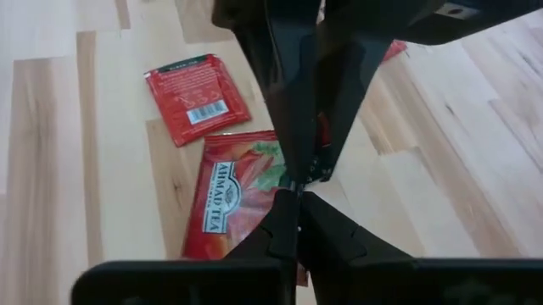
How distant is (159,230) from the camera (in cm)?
17.8

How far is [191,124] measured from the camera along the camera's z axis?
21.0 cm

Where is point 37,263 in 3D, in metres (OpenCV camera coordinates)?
(-0.136, 0.064, 0.159)

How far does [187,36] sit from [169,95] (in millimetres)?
71

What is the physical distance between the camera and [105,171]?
0.188 meters

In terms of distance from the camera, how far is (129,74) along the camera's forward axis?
0.225 m

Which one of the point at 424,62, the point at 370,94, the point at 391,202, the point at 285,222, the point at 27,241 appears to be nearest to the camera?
the point at 285,222

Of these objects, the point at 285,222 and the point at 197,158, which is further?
the point at 197,158

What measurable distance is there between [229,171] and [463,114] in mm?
264

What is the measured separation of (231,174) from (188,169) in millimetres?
93

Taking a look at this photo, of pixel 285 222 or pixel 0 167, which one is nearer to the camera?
pixel 285 222

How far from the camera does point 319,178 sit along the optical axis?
4.09 inches

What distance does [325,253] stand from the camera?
72mm

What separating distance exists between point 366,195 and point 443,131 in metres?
0.110

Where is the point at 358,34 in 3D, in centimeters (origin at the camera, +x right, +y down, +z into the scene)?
(3.0, -4.2, 9.6)

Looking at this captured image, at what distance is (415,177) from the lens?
0.229 metres

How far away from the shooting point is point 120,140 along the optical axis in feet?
0.653

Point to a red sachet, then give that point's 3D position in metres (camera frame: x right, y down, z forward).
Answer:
[229,199], at (-0.017, 0.019, 0.112)
